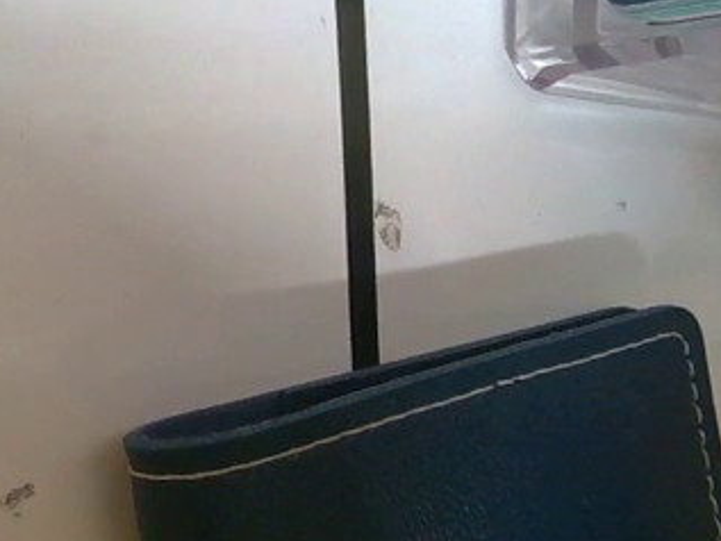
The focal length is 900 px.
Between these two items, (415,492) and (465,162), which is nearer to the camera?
(415,492)

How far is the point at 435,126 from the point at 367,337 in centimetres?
2.7

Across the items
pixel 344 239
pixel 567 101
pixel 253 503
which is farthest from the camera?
pixel 567 101

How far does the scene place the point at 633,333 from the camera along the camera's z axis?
11.3cm

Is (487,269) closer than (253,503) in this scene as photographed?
No

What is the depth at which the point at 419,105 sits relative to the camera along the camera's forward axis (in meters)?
0.11

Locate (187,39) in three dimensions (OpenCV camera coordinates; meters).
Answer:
(-0.018, -0.024, 0.094)

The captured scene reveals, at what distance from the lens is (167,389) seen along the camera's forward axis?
92mm

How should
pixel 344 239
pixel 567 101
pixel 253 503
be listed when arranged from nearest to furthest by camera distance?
pixel 253 503, pixel 344 239, pixel 567 101

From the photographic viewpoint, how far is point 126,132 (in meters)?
0.09

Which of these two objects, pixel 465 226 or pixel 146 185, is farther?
pixel 465 226

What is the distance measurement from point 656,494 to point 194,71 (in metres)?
0.07

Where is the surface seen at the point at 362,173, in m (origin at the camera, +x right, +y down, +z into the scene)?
(0.000, -0.011, 0.106)

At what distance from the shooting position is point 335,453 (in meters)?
0.09

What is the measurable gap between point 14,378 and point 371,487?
0.121ft

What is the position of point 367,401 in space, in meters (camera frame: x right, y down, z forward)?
(0.001, 0.013, 0.090)

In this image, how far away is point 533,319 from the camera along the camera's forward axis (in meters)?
0.12

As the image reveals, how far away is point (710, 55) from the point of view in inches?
4.66

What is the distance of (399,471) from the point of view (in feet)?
0.30

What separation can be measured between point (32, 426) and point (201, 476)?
0.059 ft

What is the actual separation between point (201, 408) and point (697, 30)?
0.07m

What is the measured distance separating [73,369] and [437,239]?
48mm

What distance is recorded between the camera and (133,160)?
0.295ft
